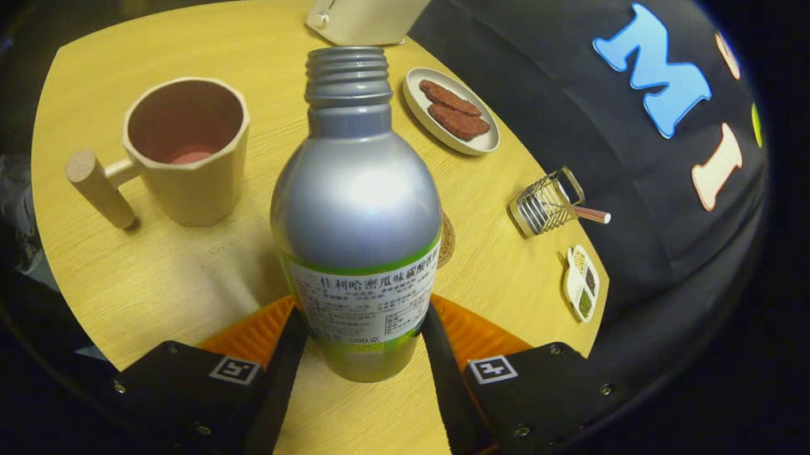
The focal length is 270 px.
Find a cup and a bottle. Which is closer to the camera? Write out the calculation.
Cup: at (188, 116), depth ≈ 17.3 cm
Bottle: at (356, 200), depth ≈ 7.5 cm
Depths: 7.5 < 17.3
Closer to the camera: bottle
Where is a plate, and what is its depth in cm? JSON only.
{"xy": [482, 144], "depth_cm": 40.3}
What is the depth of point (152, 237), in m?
0.177
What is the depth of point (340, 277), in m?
0.080
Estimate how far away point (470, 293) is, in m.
0.268
